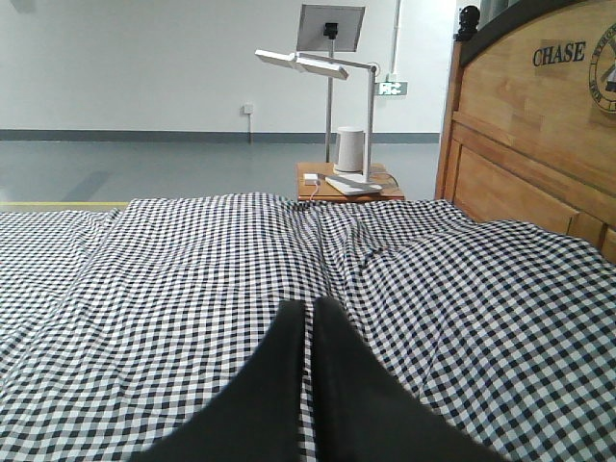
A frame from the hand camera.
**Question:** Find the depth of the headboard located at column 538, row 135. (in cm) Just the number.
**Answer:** 102.0

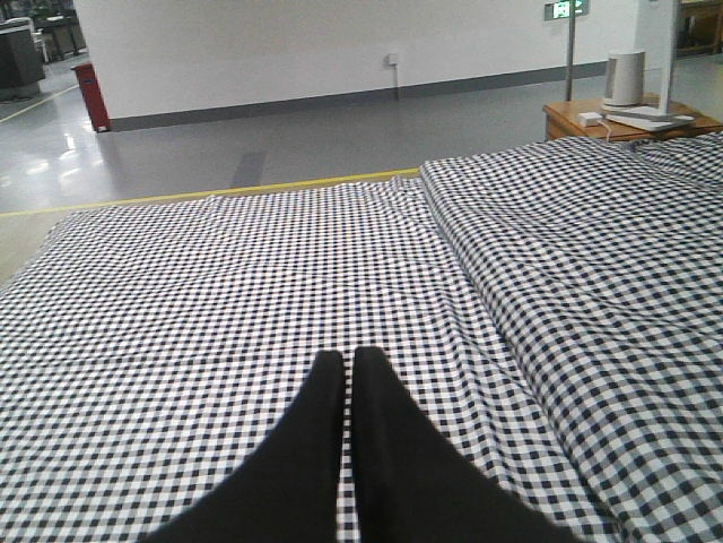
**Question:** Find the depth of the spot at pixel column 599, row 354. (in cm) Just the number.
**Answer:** 67.2

